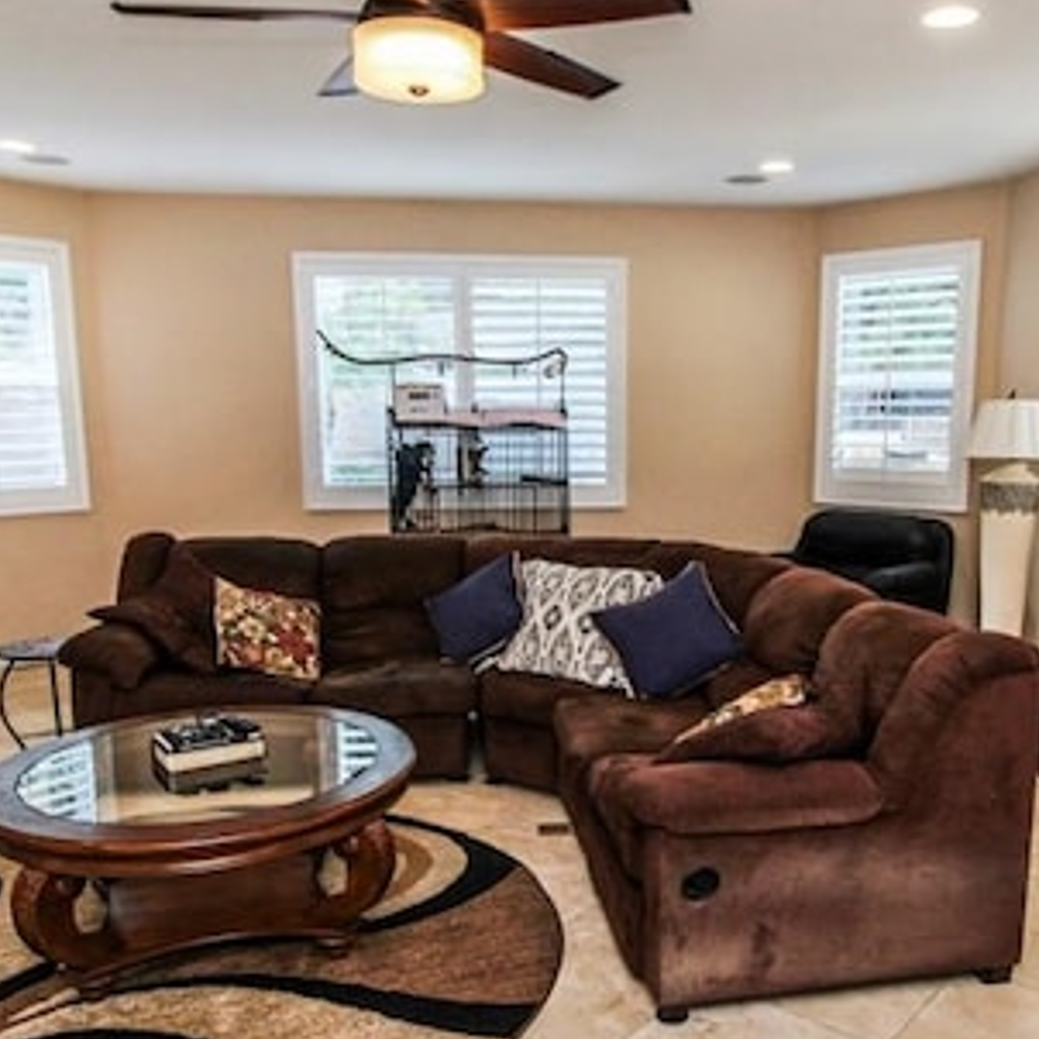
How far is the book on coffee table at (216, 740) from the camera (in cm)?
294.7
